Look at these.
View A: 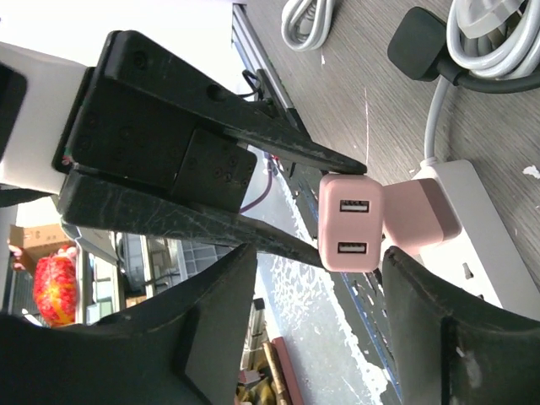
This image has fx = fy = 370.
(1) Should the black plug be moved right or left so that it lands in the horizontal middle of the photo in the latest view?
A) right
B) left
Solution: B) left
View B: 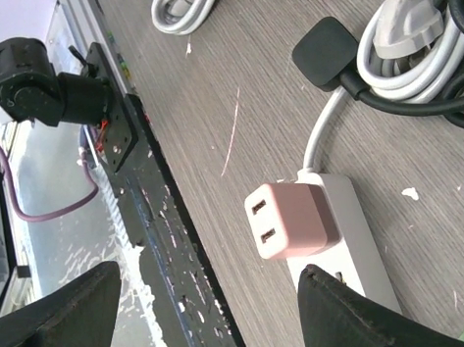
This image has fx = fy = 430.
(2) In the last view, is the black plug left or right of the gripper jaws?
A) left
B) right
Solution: B) right
